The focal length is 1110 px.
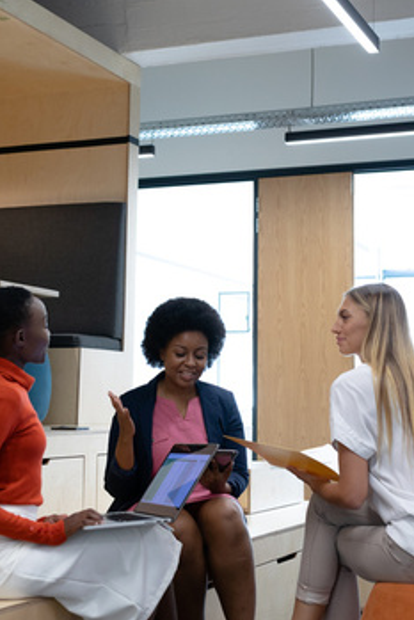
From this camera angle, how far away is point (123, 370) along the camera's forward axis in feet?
20.4

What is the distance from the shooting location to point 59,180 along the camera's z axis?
668 cm

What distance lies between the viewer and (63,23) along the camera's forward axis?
19.4ft

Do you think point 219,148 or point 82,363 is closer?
point 82,363

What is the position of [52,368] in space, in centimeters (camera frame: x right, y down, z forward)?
(-81, 31, 584)

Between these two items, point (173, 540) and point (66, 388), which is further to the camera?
point (66, 388)

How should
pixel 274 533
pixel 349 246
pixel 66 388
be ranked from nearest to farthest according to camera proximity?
1. pixel 274 533
2. pixel 66 388
3. pixel 349 246

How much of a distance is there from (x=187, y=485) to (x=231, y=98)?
6124 mm

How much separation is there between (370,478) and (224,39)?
389 cm

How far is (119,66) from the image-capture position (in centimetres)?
651

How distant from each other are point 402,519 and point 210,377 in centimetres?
650

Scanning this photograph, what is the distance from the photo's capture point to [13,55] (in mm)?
6036

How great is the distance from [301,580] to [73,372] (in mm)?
2633

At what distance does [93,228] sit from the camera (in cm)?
634

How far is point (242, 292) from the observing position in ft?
30.4

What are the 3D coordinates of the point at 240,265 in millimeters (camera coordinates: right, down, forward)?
(282, -374, 9267)

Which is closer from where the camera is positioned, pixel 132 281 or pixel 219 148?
pixel 132 281

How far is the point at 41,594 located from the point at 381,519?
987 millimetres

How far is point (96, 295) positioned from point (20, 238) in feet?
2.20

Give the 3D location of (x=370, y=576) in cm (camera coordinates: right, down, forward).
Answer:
(45, 74, 313)

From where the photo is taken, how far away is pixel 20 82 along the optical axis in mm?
6542

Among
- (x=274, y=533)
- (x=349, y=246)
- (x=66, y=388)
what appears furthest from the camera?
(x=349, y=246)

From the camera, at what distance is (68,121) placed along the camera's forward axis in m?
6.68
